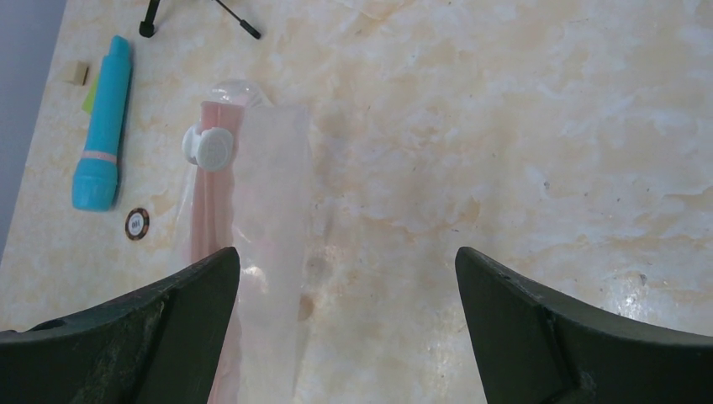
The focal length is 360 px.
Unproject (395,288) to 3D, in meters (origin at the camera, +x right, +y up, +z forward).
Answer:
(0.032, -0.069, 0.300)

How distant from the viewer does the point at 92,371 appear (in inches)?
2.55

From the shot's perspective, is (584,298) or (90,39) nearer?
(584,298)

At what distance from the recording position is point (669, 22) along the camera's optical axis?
250 millimetres

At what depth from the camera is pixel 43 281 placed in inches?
19.74

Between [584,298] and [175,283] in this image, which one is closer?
[175,283]

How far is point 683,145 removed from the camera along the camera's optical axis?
237 millimetres

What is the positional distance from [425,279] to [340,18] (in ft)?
0.88

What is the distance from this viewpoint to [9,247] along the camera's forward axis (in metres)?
0.55

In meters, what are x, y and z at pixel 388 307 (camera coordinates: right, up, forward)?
(0.026, -0.085, 0.300)

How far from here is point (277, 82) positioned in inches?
15.16

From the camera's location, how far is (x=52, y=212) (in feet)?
1.70

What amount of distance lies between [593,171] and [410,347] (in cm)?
18.8

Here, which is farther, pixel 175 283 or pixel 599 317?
pixel 175 283

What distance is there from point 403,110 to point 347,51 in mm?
89

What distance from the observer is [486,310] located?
0.12m

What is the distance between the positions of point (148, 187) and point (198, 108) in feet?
0.38

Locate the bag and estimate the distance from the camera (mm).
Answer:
[274, 202], 362 mm
